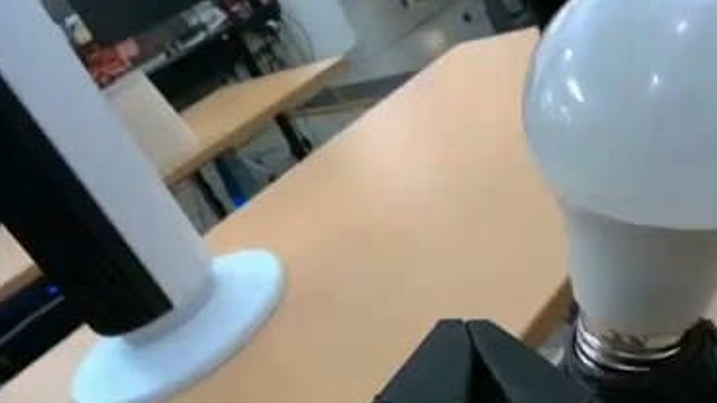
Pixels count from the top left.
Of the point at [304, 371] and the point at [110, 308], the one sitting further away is the point at [110, 308].
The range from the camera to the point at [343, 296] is 69 cm.
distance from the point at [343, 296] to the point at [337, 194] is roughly 30 cm
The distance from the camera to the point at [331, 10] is 495 cm.
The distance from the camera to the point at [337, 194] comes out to 97 cm.
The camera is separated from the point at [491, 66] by 116 cm.
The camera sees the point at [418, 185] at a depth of 85 cm.
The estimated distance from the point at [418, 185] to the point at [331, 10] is 436 cm.
